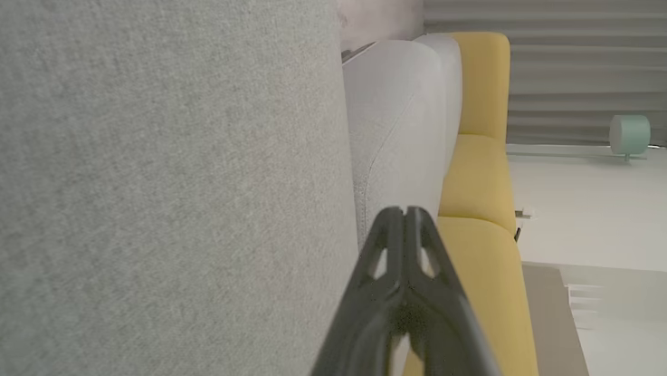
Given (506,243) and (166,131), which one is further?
(506,243)

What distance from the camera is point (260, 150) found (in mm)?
215

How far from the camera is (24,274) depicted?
115mm

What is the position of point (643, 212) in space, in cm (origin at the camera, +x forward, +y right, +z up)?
(222.9, 172.1, -13.8)

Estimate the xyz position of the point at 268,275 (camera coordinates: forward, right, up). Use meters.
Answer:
(0.228, -0.032, -0.044)

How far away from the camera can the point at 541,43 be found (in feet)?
10.353

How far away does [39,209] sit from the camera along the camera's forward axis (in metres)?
0.118

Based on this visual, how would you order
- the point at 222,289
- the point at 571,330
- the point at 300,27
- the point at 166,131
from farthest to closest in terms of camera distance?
the point at 571,330
the point at 300,27
the point at 222,289
the point at 166,131

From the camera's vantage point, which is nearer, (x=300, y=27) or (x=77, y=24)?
(x=77, y=24)

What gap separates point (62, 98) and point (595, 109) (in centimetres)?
379.5

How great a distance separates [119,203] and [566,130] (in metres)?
3.768

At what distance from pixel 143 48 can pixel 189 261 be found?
75 millimetres

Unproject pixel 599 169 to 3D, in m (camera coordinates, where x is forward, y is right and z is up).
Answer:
(2.857, 1.861, 0.128)

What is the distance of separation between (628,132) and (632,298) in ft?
4.759

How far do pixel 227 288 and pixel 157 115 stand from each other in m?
0.079

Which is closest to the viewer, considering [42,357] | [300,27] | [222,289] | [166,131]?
[42,357]

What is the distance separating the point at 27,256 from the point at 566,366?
1.576 meters

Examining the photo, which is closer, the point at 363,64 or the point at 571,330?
the point at 363,64

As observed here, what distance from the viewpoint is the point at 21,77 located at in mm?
112

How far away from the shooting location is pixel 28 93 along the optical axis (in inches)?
4.48

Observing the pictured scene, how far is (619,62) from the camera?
3034 mm

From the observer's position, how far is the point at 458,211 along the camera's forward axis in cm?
174.8

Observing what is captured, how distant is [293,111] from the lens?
0.251 m
